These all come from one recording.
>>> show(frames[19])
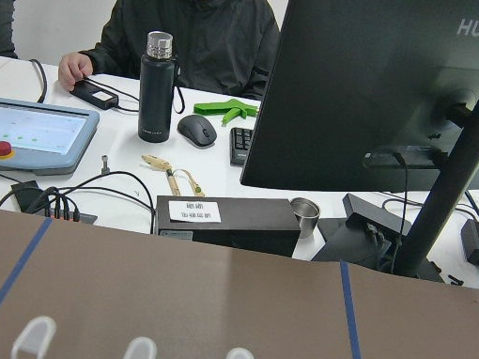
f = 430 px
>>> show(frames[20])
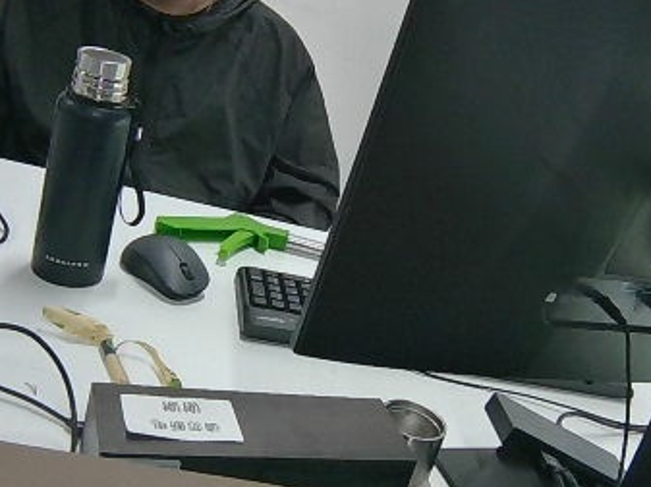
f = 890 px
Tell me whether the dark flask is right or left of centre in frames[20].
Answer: left
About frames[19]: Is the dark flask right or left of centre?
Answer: left
